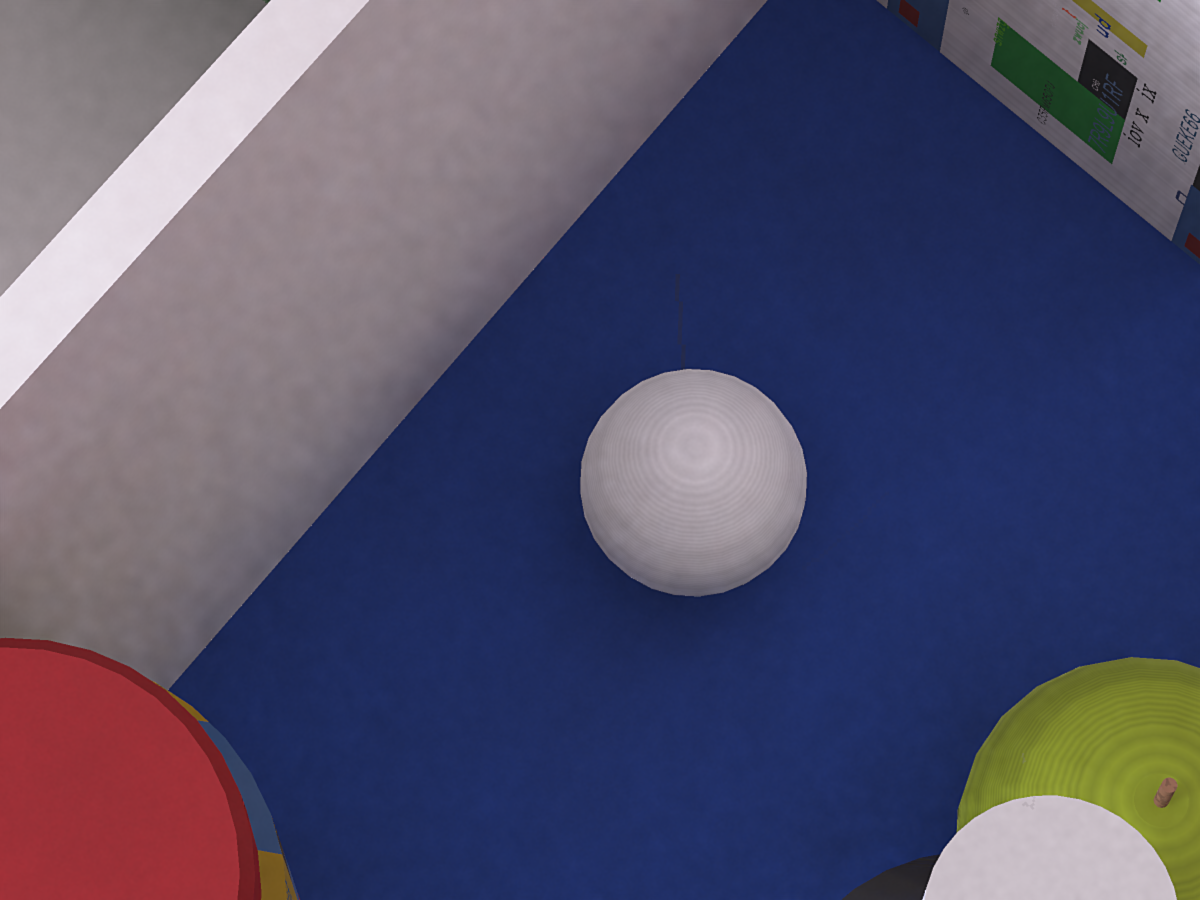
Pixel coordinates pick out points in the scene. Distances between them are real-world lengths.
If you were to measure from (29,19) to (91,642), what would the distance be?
0.149 meters

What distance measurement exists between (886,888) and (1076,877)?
0.085 metres

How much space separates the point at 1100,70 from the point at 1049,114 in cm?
3.2

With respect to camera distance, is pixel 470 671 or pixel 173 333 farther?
pixel 470 671

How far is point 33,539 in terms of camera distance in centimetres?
60.9

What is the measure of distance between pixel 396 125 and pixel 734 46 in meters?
0.150

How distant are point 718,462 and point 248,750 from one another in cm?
10.0

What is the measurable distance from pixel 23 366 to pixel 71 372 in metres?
0.014

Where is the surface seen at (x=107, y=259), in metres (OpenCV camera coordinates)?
(-0.069, -0.027, 0.568)

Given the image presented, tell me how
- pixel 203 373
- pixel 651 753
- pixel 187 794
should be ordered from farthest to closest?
pixel 651 753 > pixel 203 373 > pixel 187 794

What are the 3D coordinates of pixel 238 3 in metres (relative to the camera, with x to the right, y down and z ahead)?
(-0.068, -0.084, 0.764)

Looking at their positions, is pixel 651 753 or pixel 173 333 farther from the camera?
pixel 651 753

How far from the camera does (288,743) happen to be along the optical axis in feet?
2.366

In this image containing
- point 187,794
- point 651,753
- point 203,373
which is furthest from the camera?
point 651,753

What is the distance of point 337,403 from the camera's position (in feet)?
2.290

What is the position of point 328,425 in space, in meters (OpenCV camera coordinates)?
(-0.047, -0.004, 0.702)

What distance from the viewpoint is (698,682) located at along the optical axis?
72.4cm

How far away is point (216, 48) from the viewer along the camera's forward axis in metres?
0.761

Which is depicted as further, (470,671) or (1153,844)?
(470,671)

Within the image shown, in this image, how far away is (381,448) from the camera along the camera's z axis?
73.9 centimetres

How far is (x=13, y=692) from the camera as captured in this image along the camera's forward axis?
1.903 ft

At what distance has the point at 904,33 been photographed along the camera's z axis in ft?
2.509

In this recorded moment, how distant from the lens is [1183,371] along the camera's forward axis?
74.3cm
